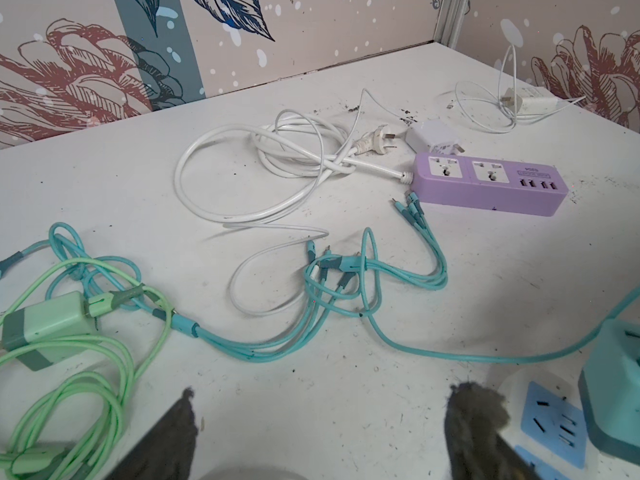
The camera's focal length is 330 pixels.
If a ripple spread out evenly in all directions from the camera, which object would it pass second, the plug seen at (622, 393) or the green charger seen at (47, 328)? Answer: the green charger
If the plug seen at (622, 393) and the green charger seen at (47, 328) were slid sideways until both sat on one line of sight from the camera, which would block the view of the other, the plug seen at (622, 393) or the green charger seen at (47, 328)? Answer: the plug
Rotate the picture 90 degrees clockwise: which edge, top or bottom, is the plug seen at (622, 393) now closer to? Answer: bottom
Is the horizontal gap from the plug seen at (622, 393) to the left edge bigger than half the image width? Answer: yes
